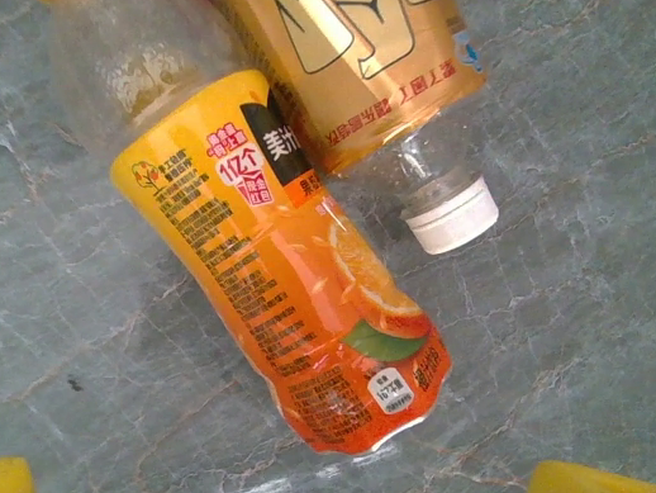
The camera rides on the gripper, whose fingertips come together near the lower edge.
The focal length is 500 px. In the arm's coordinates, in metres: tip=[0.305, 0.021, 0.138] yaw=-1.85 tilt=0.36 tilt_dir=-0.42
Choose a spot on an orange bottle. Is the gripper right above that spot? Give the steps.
Orange bottle: at (288, 288)
Where the gripper would land: (269, 380)
Offset right in the picture ~ 0.005 m
Offset up in the picture ~ 0.032 m
Picture right, in the arm's axes = (cos(yaw), sin(yaw)) = (cos(-1.85), sin(-1.85)) = (-0.276, -0.961)
Picture up, in the arm's axes = (-sin(yaw), cos(yaw)) = (0.961, -0.276)
Move = offset right * picture right + offset up * picture up = 0.005 * (-0.276, -0.961) + 0.032 * (0.961, -0.276) = (0.029, -0.014) m
Goal = tip + move = (0.305, 0.021) + (0.029, -0.014) = (0.334, 0.007) m
Distance to move = sqrt(0.029**2 + (-0.014)**2) = 0.032 m
Lined up (within 0.02 m)? 0.032 >= 0.02, so no
